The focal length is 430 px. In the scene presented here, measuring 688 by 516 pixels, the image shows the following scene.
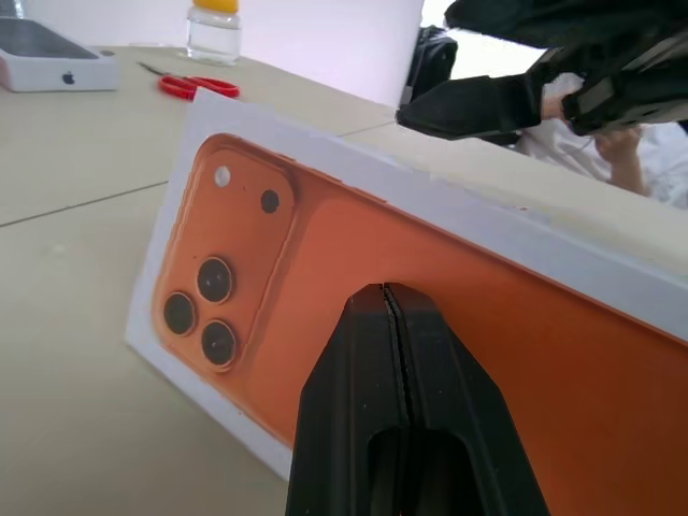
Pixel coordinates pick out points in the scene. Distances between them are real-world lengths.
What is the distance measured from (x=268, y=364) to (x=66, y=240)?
0.14 metres

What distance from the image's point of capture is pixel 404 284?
10.9 cm

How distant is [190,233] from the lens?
0.14 m

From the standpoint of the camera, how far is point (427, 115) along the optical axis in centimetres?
17.7

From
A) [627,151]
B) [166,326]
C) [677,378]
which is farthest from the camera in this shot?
[627,151]

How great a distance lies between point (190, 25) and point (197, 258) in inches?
24.09

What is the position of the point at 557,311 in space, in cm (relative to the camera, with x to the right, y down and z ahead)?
(4.7, 1.1, 9.3)

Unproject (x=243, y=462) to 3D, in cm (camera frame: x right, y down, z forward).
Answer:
(-3.1, 6.3, 13.1)

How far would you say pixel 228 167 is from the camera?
136 mm

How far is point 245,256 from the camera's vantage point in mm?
133

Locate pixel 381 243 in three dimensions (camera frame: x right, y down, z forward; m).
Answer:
(0.010, -0.005, 0.113)

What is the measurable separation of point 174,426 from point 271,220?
0.07 metres

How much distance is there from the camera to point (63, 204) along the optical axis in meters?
0.23

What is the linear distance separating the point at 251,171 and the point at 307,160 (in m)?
0.02

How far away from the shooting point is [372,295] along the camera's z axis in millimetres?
93

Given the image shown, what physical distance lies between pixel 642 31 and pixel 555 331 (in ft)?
0.38

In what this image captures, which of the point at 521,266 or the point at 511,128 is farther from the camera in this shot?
the point at 511,128

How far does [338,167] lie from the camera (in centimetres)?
11.7

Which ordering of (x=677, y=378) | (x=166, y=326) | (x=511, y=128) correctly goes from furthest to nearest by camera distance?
1. (x=511, y=128)
2. (x=166, y=326)
3. (x=677, y=378)

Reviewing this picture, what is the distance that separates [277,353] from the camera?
127mm

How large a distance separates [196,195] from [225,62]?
594mm

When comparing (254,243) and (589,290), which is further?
(254,243)

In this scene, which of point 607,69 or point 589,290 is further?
point 607,69
